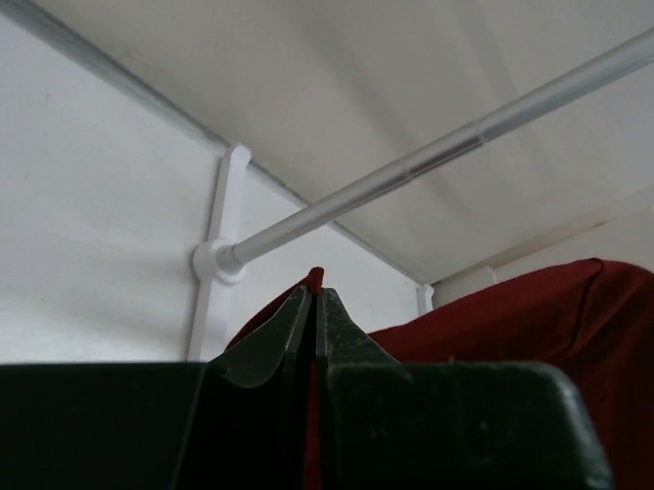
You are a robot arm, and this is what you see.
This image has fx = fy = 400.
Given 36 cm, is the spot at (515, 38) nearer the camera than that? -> no
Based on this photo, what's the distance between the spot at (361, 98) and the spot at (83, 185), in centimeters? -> 35
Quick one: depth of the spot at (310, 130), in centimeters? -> 57
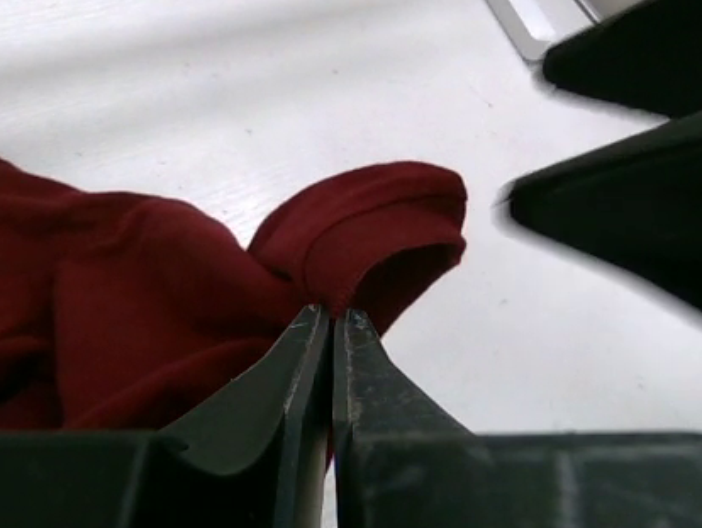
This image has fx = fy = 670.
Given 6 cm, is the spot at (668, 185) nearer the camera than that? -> no
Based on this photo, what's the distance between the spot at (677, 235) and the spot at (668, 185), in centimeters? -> 1
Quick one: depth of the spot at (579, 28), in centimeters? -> 59
